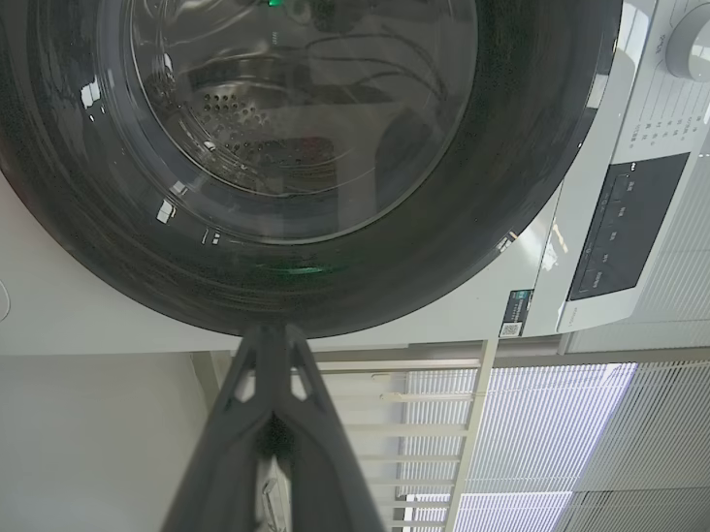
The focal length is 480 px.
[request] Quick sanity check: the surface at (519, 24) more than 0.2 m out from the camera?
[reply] Yes
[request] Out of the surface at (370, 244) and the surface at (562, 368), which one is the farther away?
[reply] The surface at (562, 368).
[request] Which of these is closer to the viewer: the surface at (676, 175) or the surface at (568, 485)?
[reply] The surface at (676, 175) is closer.
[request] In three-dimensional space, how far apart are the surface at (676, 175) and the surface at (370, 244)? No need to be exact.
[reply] Around 0.3 m, point to point.
